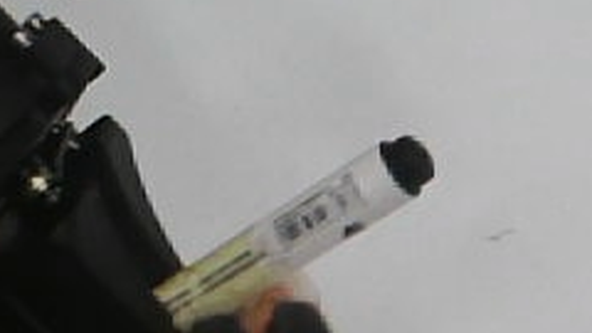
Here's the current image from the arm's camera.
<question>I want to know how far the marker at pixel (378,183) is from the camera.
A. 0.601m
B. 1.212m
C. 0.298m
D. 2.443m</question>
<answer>C</answer>
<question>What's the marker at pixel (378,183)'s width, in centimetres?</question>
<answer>1.5cm</answer>
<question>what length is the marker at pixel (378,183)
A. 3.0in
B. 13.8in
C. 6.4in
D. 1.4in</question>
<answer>A</answer>
